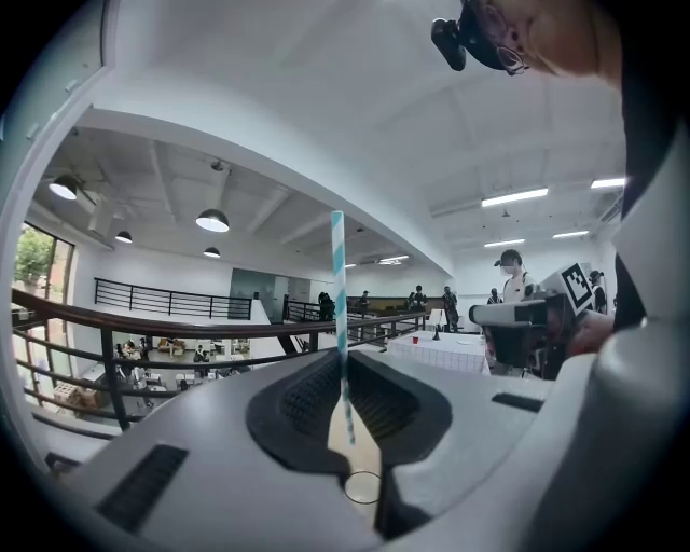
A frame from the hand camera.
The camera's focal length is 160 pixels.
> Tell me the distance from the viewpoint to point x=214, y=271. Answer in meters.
4.965 meters
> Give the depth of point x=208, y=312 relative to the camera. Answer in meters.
4.801 meters
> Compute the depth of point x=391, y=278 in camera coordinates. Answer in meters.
6.571 meters
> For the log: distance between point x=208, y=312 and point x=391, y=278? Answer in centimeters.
718.1 centimeters
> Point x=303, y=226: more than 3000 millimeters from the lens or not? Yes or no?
yes
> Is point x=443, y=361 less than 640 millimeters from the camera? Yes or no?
no
